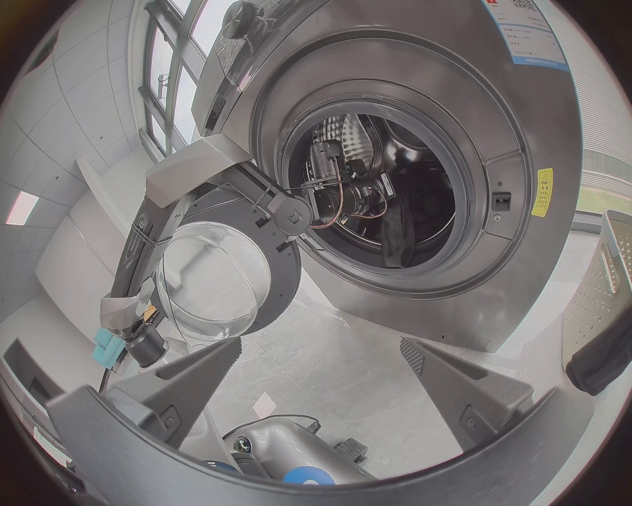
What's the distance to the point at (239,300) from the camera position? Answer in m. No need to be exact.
The distance between the lens and the point at (239,300) is 0.42 m.
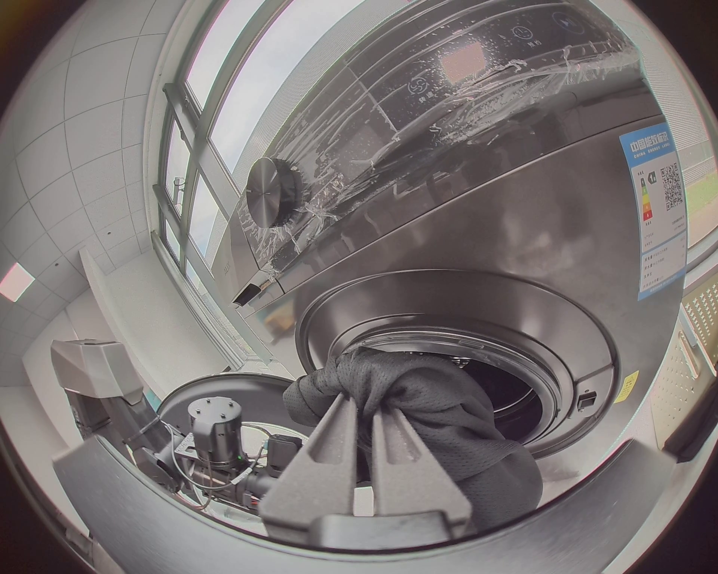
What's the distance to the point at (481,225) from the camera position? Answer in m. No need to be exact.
The distance between the lens and the point at (481,225) is 0.10 m.
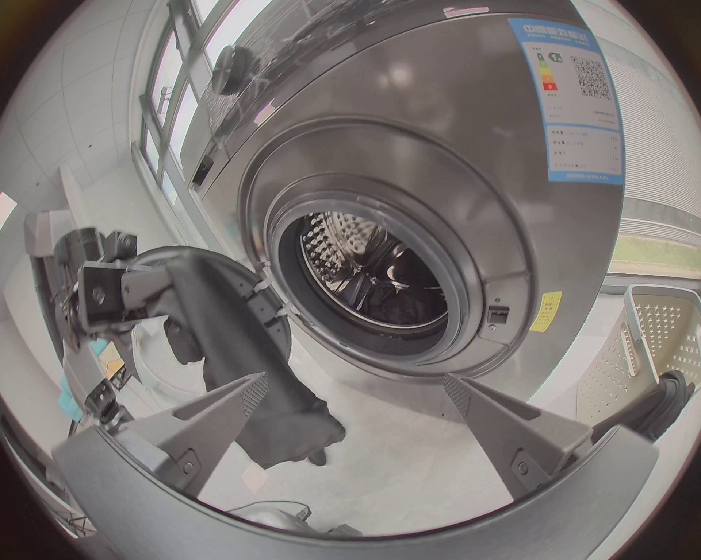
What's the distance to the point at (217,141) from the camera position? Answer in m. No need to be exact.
The distance between the lens and the point at (217,141) is 0.18 m.
